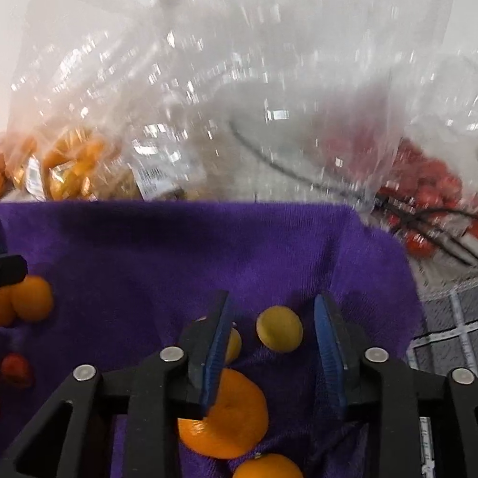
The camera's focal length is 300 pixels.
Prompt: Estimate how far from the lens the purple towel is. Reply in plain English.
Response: I'd estimate 18.8 cm.

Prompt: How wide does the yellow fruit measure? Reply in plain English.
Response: Best guess: 2.3 cm.

